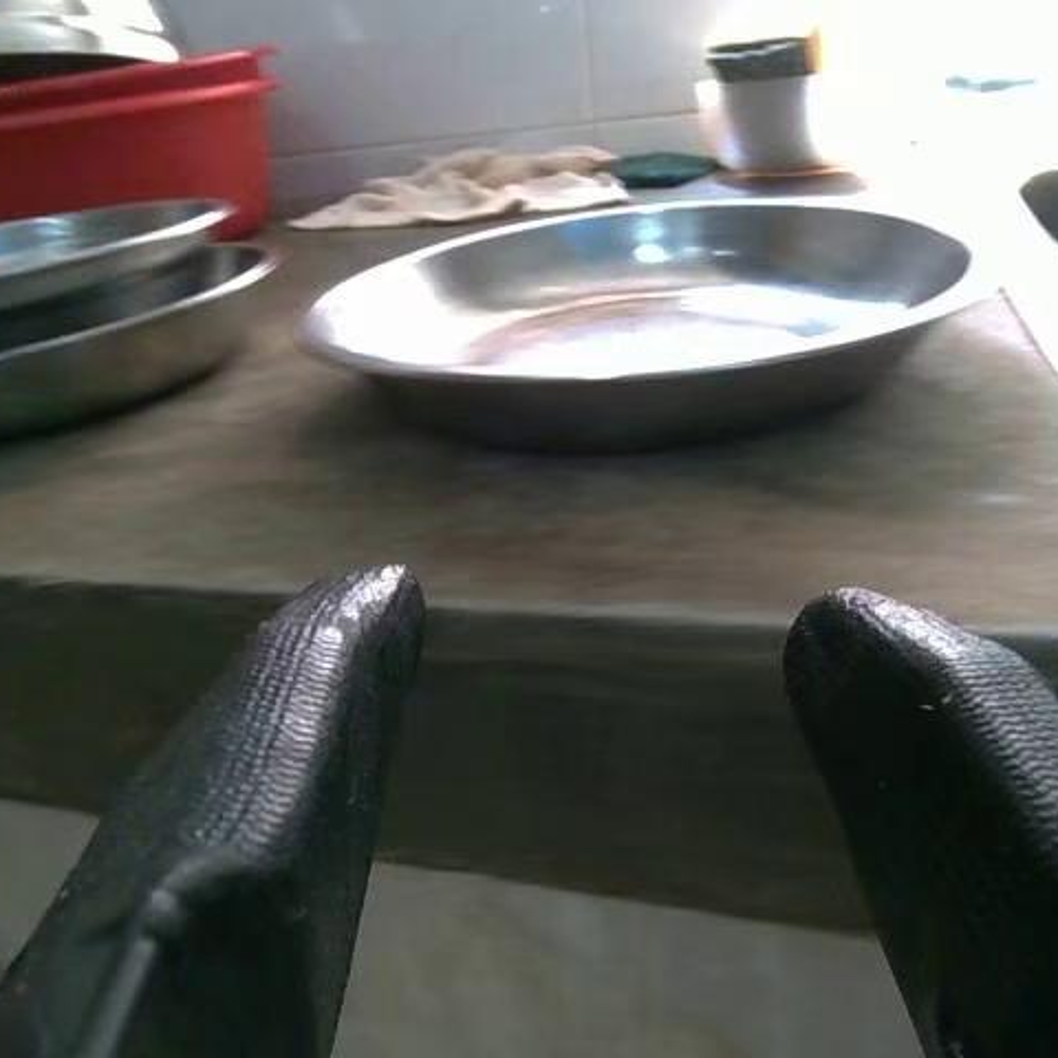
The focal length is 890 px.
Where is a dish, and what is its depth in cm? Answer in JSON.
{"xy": [640, 309], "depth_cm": 30.7}
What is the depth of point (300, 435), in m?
0.244
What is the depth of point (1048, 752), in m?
0.064
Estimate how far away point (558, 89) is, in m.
0.657
